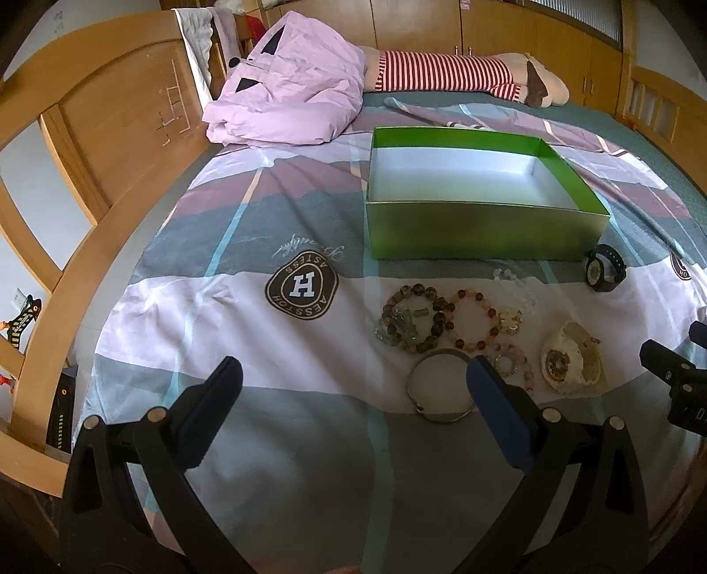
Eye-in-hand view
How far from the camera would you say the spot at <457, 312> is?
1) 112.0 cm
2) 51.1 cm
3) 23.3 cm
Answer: 3
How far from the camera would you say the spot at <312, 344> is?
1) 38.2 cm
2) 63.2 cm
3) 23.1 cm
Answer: 3
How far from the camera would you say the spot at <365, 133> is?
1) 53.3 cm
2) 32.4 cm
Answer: 1
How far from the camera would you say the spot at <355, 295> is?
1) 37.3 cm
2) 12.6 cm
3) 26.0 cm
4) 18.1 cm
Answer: 3
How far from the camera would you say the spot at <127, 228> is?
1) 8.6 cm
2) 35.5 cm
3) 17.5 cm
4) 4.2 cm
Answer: 2
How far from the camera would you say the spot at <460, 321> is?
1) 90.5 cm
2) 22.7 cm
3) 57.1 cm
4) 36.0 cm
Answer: 2
